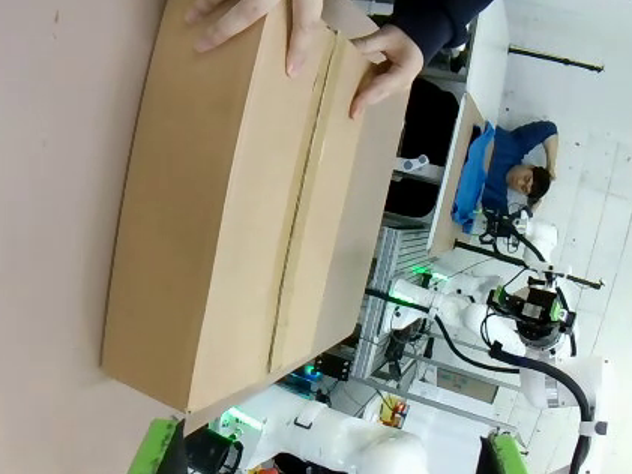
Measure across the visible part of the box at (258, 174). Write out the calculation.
True size: about 30.9 cm
Edges: (210, 403), (286, 42)
Size in the image = sqrt((286 - 210)^2 + (403 - 42)^2) = 369 px
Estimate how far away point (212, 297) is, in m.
0.416
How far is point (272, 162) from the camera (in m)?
0.434
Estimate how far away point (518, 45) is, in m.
2.945
